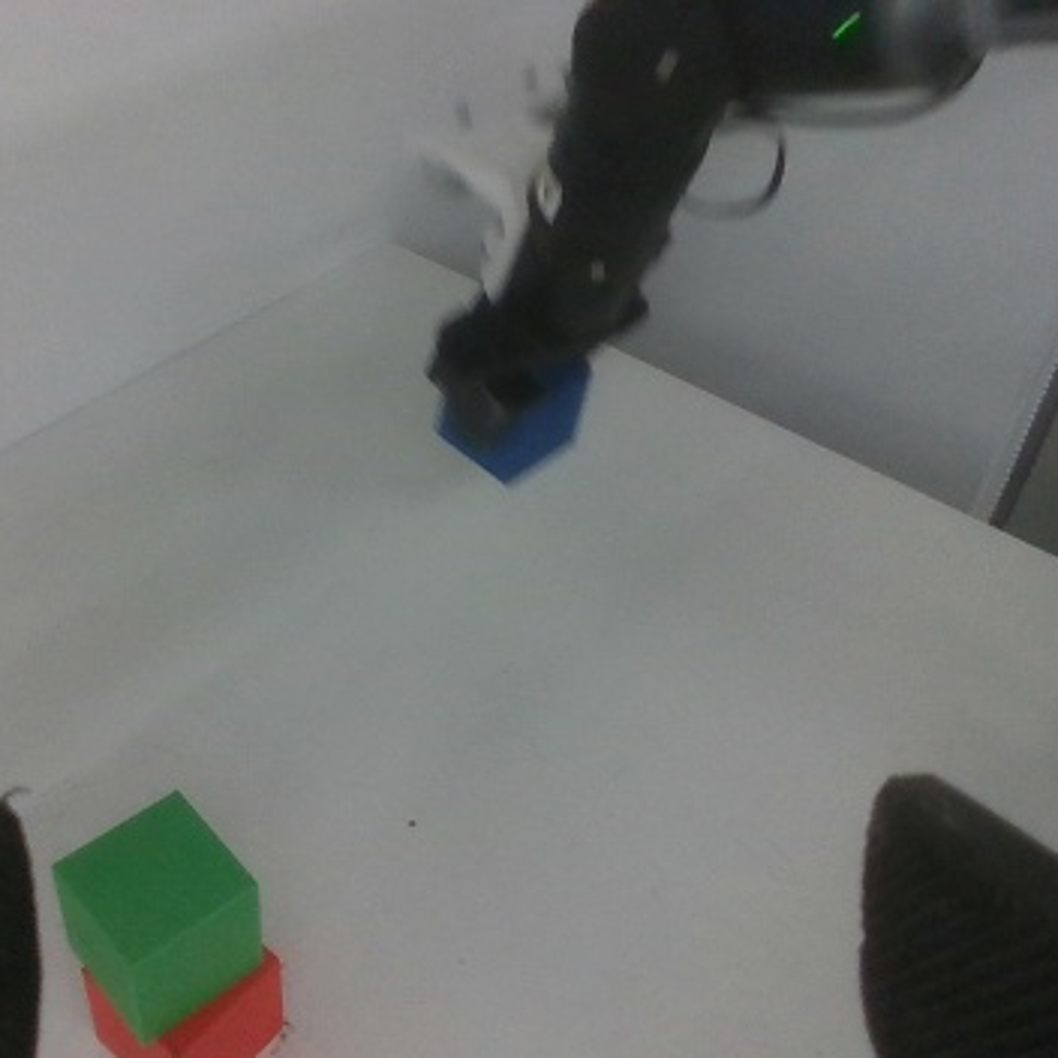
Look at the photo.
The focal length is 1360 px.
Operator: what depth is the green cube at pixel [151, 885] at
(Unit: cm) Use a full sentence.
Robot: The green cube at pixel [151, 885] appears at a camera distance of 44.9 centimeters.
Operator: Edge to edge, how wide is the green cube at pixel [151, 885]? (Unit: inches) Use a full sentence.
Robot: For the green cube at pixel [151, 885], the width is 2.5 inches.
